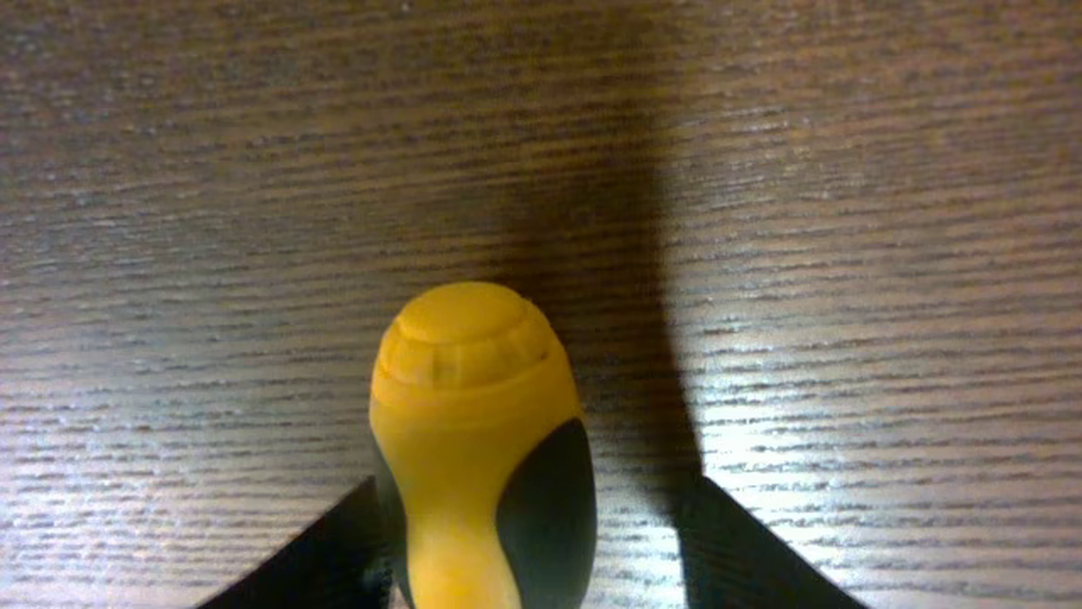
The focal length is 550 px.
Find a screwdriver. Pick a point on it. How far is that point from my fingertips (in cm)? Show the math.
Where the fingertips would meet: pixel (535, 504), depth ~ 9.5 cm
Screwdriver: pixel (475, 413), depth ~ 6.0 cm
Forward = object depth - fingertip depth = 6.0 - 9.5 = -3.5 cm
Right of the fingertips ~ -0.6 cm
Down from the fingertips ~ -2.3 cm
Straight-line distance = sqrt(forward**2 + right**2 + down**2) = sqrt((-3.5)**2 + (-0.6)**2 + (-2.3)**2) = 4.2 cm
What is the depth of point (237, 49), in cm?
7.4
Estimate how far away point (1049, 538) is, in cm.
9.7
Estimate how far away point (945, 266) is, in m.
0.082
